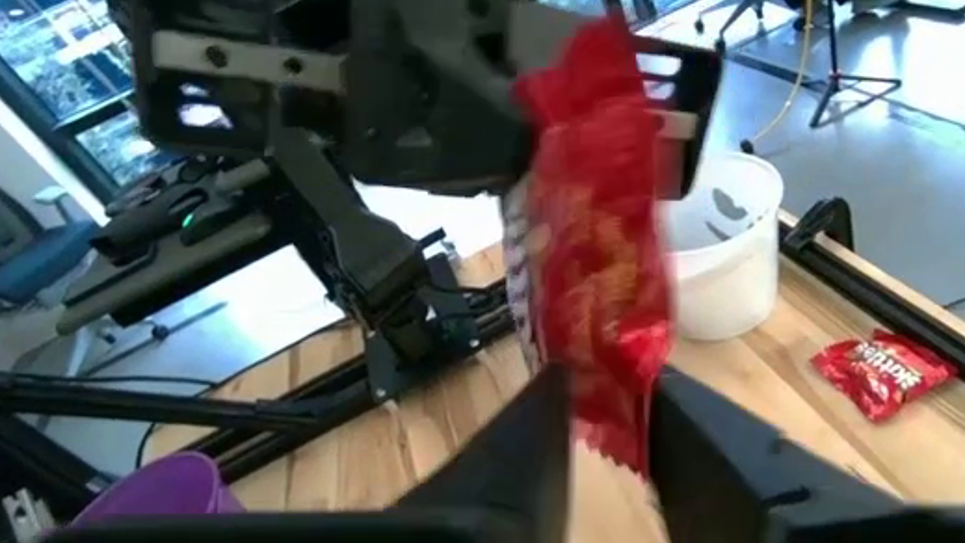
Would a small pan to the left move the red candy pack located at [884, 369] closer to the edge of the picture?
Yes
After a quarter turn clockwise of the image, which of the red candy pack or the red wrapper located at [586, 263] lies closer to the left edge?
The red candy pack
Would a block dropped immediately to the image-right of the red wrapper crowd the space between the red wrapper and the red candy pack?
Yes
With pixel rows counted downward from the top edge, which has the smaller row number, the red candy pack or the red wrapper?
The red wrapper
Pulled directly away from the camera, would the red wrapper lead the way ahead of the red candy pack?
No
